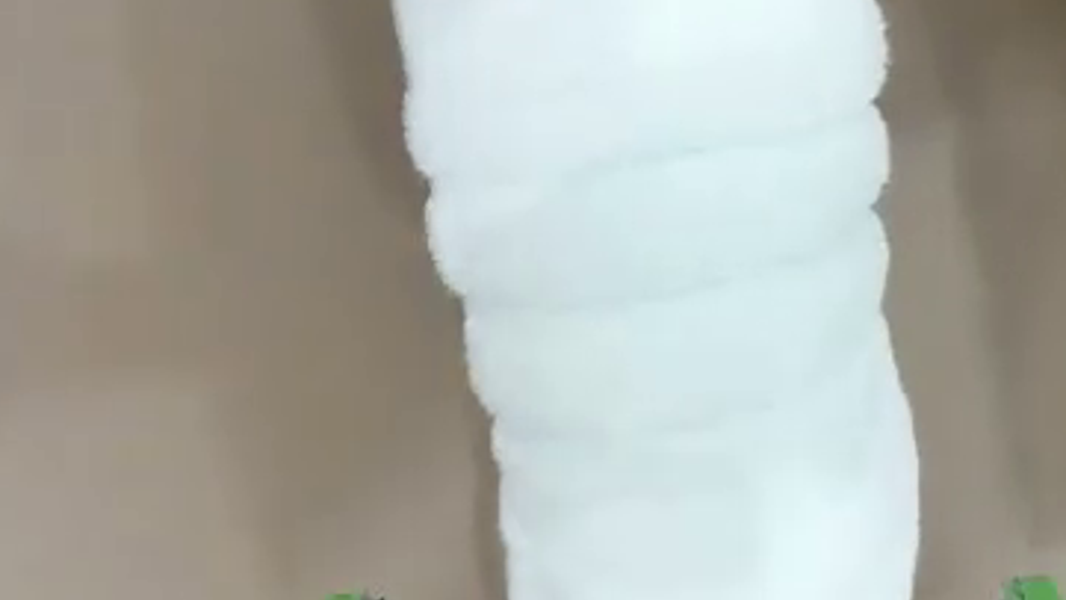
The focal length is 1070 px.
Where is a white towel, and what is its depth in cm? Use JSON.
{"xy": [642, 54], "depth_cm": 15.2}
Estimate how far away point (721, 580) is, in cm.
17.9
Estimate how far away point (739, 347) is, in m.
0.167
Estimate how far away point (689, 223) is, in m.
0.160
